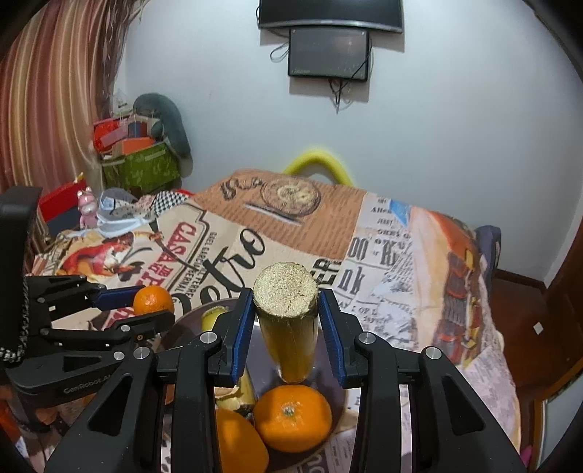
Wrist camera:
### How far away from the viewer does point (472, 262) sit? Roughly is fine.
The camera is 34 cm from point (472, 262).

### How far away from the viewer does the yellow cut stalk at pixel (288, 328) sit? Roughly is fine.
The camera is 10 cm from the yellow cut stalk at pixel (288, 328).

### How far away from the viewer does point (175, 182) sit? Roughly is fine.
The camera is 151 cm from point (175, 182).

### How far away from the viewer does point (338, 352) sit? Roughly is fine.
The camera is 7 cm from point (338, 352).

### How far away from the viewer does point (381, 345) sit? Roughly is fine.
The camera is 7 cm from point (381, 345).

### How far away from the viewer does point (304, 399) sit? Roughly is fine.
The camera is 14 cm from point (304, 399).

